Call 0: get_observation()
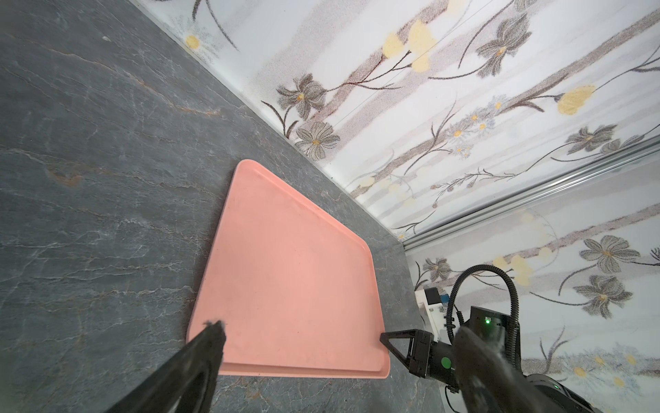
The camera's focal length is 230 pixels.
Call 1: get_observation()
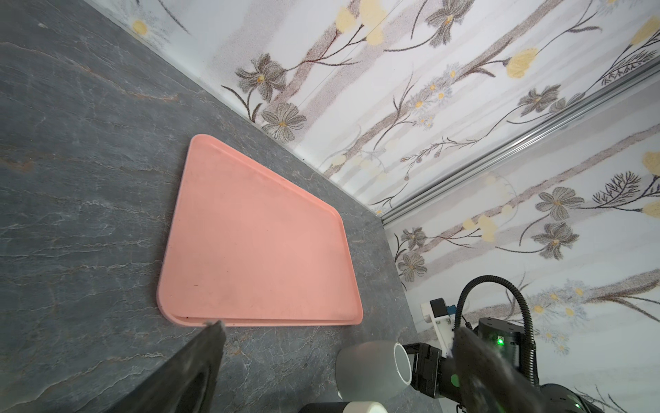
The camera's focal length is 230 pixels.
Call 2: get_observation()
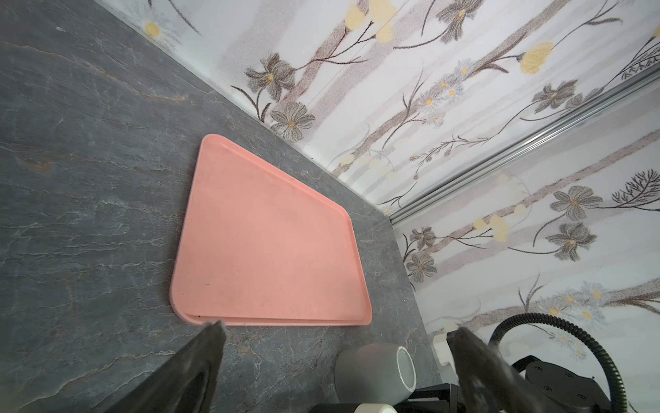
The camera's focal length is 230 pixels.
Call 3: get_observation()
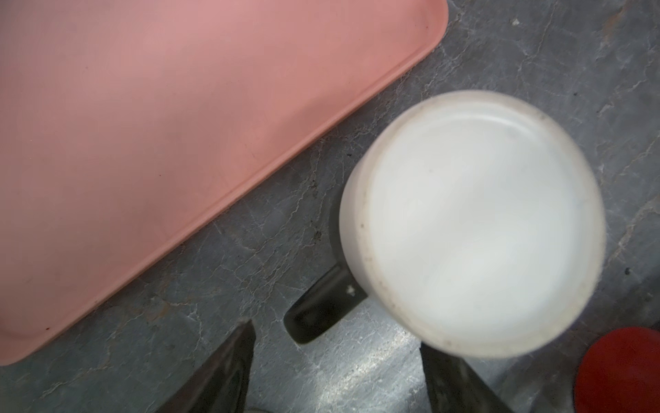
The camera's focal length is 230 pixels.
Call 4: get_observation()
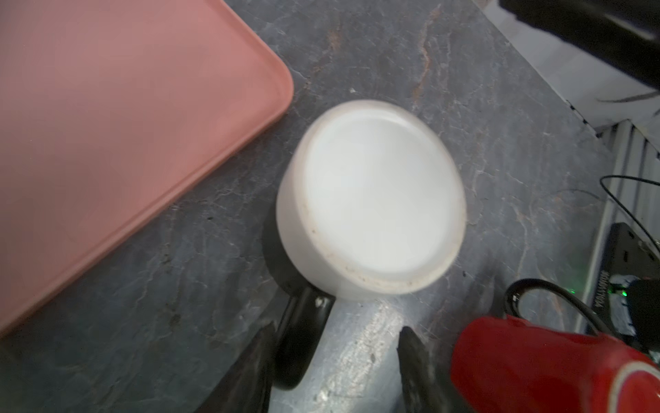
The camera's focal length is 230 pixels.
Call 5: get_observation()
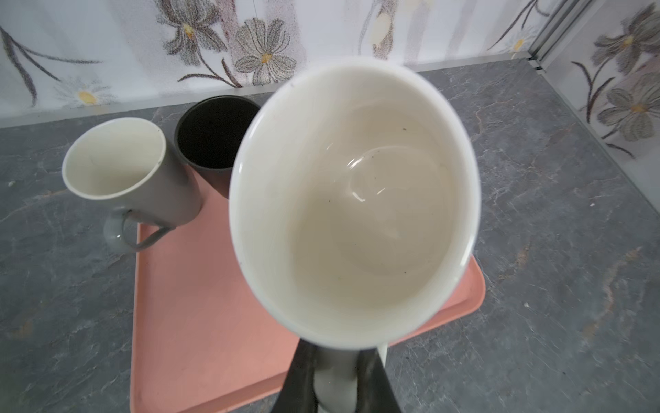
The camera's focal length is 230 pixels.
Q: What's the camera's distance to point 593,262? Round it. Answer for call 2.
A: 60 centimetres.
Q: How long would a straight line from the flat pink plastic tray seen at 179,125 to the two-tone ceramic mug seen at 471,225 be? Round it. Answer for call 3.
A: 19 centimetres.
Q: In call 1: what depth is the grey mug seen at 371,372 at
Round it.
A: 34 centimetres.
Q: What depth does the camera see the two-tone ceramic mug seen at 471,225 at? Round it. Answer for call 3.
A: 6 centimetres.
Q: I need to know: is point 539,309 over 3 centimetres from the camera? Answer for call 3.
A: Yes.
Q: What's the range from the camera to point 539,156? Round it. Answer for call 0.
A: 68 centimetres.
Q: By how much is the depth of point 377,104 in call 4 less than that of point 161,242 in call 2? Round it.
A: 16 centimetres.
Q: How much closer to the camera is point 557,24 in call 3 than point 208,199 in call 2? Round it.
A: 14 centimetres.
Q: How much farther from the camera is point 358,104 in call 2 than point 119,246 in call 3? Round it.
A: 43 centimetres.
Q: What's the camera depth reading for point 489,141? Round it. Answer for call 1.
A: 79 centimetres.
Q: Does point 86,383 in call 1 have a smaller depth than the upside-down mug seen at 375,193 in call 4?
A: No.
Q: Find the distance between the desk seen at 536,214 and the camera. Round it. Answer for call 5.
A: 33 centimetres.
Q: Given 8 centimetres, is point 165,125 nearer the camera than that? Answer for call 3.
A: No.
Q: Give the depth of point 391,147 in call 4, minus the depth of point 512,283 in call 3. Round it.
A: 3 centimetres.
